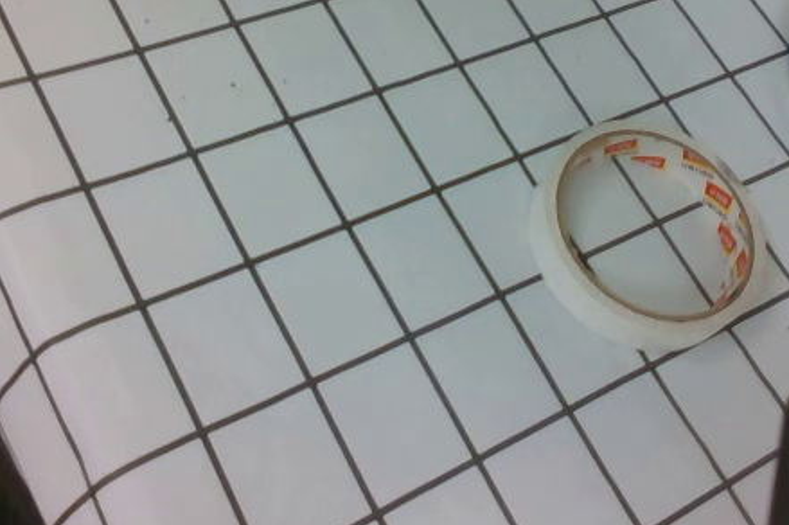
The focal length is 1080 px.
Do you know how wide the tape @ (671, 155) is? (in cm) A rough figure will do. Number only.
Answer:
9
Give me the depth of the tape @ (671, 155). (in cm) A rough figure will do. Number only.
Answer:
46
